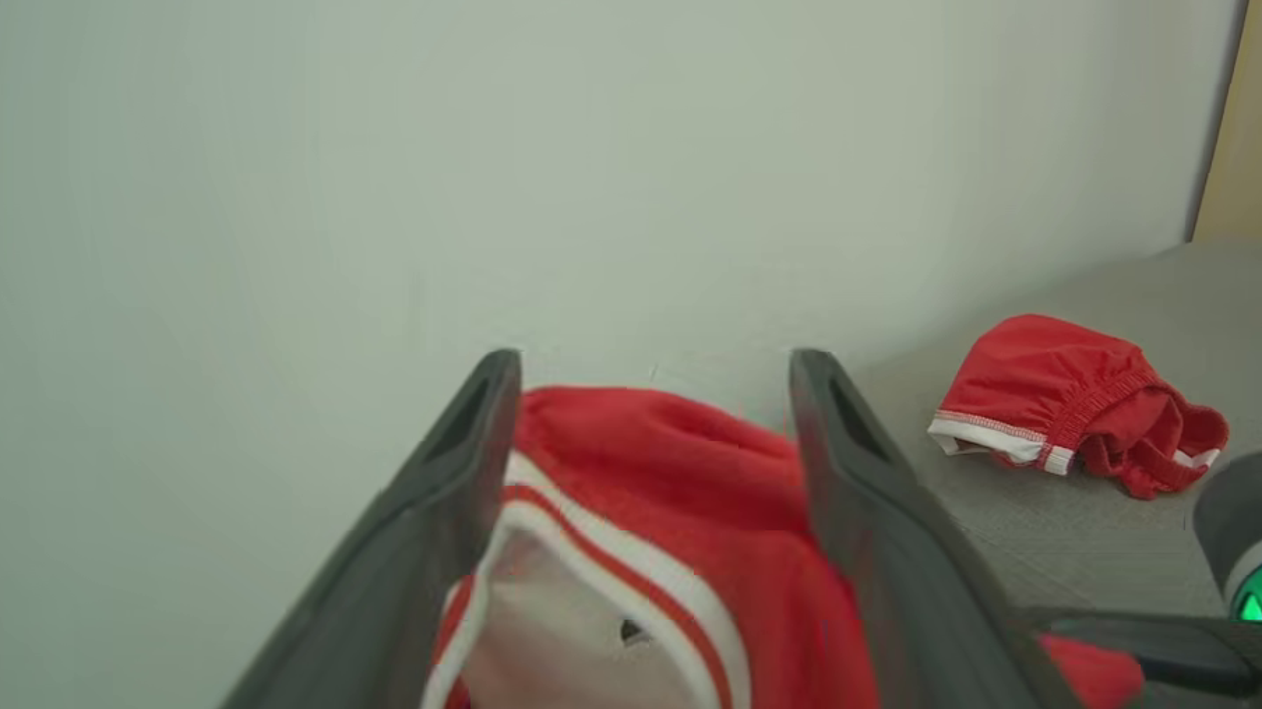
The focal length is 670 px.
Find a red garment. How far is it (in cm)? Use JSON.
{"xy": [1056, 397], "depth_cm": 48.1}
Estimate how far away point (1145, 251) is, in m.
1.28
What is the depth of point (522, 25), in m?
0.52
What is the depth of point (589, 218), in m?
0.61
